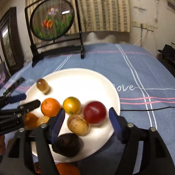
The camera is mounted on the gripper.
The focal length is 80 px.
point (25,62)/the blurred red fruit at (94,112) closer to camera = the blurred red fruit at (94,112)
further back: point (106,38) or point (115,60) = point (106,38)
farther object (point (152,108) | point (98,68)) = point (98,68)
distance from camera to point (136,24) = 26.8 inches
